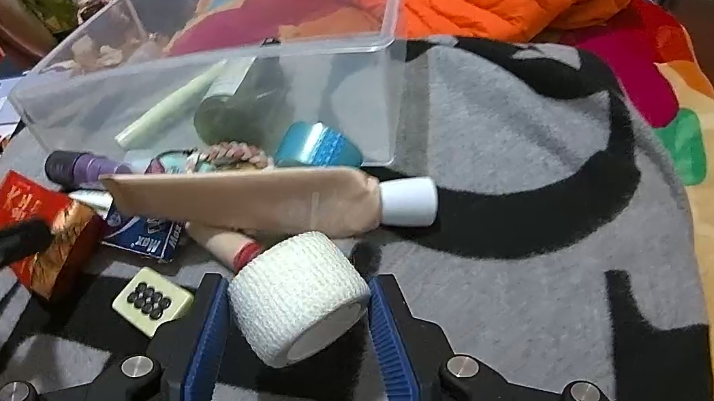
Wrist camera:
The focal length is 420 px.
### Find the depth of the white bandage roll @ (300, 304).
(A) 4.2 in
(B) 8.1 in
(A)

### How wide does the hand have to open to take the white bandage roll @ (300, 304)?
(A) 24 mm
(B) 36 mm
(B)

